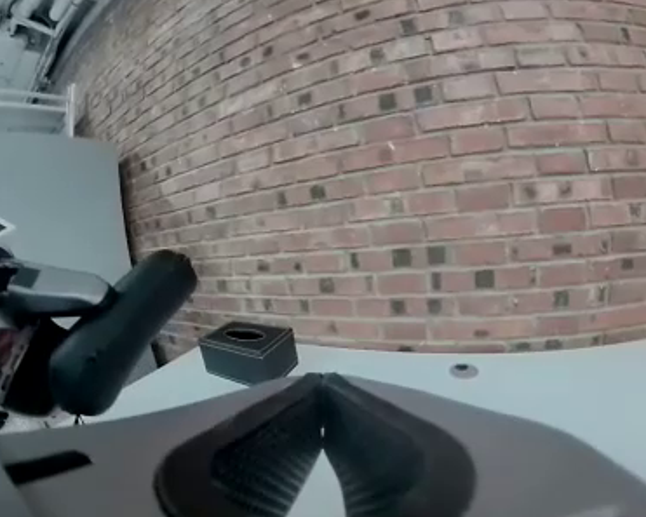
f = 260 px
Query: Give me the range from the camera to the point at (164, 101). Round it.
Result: Roughly 0.78 m.
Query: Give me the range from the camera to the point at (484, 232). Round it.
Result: Roughly 0.50 m.
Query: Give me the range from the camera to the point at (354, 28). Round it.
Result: Roughly 0.51 m.
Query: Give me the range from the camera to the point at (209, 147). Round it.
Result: Roughly 0.73 m.
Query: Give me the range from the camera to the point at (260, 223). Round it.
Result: Roughly 0.71 m.
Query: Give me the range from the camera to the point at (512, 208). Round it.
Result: Roughly 0.47 m.
